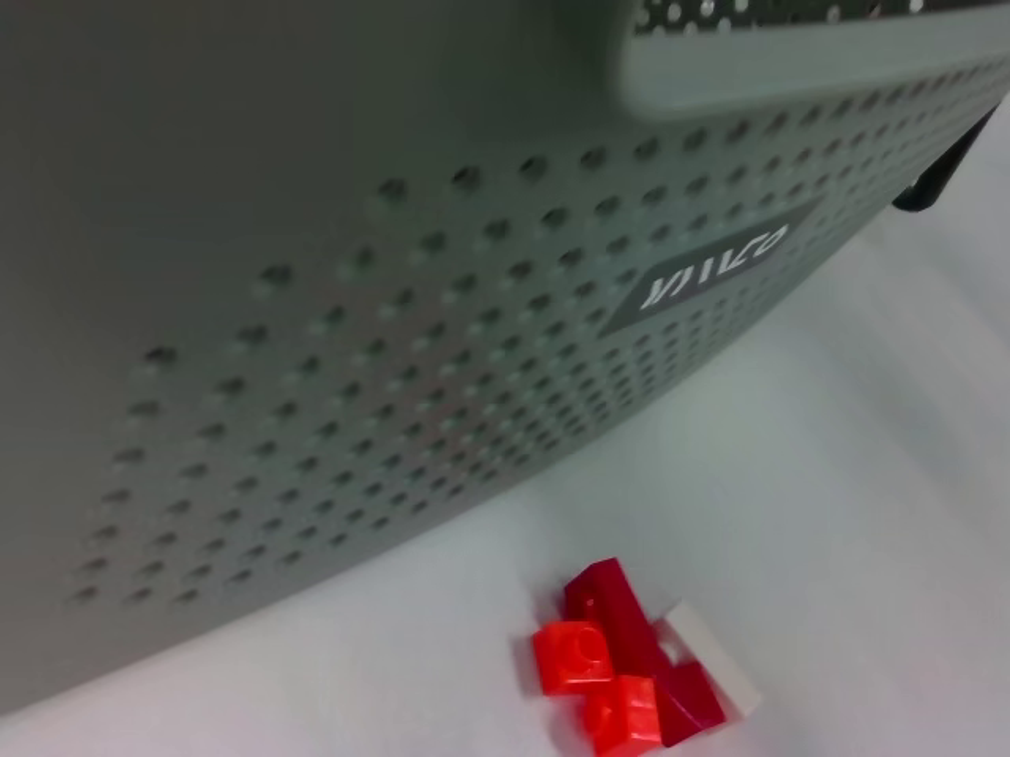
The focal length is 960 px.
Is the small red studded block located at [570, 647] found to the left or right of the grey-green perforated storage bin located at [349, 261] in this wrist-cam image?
right
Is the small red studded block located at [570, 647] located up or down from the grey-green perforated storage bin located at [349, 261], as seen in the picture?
down
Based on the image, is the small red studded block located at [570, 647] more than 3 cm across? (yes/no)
no
